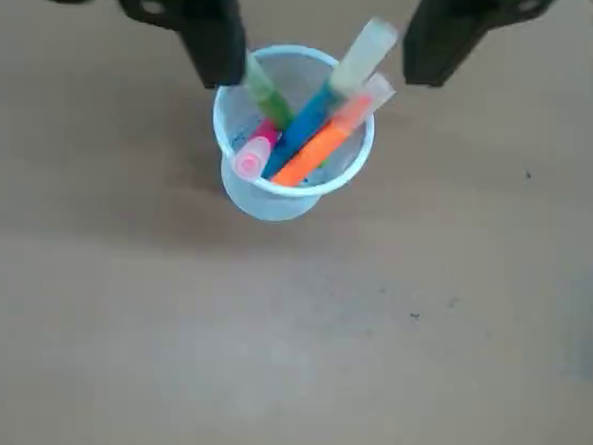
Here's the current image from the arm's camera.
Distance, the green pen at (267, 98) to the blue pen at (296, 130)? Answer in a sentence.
It comes to 25 millimeters.
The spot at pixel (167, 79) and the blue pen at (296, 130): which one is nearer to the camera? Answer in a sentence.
The blue pen at (296, 130) is closest.
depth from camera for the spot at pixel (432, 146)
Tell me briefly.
344 millimeters, roughly.
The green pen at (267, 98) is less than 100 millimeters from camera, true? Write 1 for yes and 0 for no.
0
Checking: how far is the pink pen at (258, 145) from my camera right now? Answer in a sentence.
It's 224 millimeters away.
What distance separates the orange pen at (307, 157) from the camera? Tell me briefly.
About 236 millimeters.
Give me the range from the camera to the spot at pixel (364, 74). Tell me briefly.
223 millimeters, roughly.
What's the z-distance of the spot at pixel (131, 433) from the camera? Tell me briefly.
Roughly 271 millimeters.
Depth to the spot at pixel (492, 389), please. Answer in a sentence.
It's 316 millimeters away.
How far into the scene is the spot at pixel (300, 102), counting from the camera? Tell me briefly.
Close to 262 millimeters.
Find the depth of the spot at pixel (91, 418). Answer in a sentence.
I'd estimate 269 millimeters.
